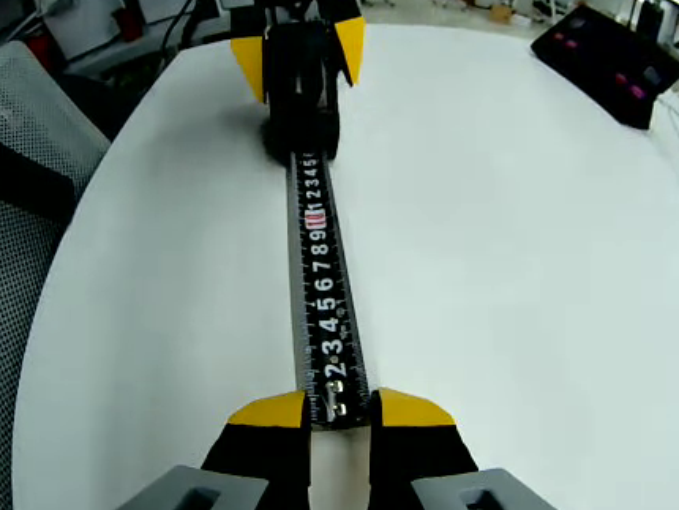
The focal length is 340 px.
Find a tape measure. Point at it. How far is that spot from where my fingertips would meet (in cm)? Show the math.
Where the fingertips would meet: at (350, 380), depth: about 12.5 cm
Tape measure: at (329, 354), depth: about 12.8 cm
Forward = object depth - fingertip depth = 12.8 - 12.5 = 0.3 cm
Right of the fingertips: about -0.9 cm
Down from the fingertips: about -1.1 cm
Total distance = sqrt(forward^2 + right^2 + down^2) = sqrt(0.3^2 + (-0.9)^2 + (-1.1)^2) = 1.5 cm
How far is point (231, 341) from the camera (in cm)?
14.5
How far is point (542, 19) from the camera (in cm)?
288.8
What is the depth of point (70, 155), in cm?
23.5
